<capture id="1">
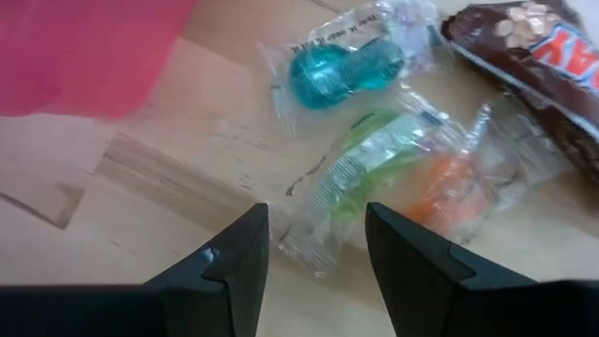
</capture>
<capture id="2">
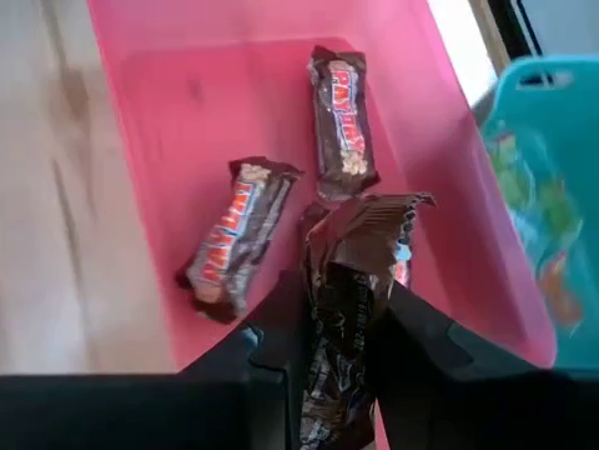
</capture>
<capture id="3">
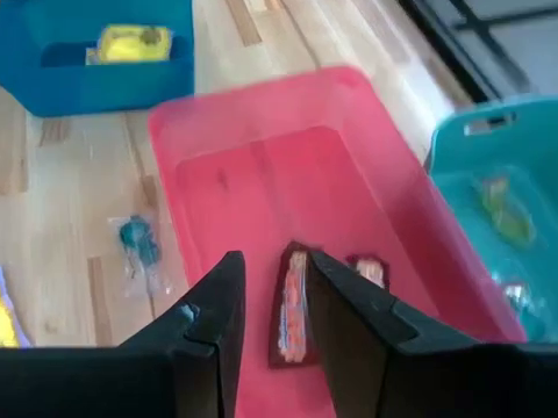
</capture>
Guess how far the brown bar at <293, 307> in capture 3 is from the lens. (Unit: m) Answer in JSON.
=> {"estimate_m": 0.276}
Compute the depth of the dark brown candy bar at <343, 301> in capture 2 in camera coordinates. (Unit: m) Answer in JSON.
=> {"estimate_m": 0.083}
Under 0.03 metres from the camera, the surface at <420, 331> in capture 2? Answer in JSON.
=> {"estimate": false}
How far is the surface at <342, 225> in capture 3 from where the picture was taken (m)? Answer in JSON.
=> {"estimate_m": 0.332}
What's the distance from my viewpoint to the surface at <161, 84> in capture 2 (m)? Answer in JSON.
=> {"estimate_m": 0.244}
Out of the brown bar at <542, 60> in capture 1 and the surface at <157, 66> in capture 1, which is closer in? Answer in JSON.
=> {"estimate": "brown bar at <542, 60> in capture 1"}
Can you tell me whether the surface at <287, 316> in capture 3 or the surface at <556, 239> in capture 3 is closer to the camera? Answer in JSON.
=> {"estimate": "surface at <287, 316> in capture 3"}
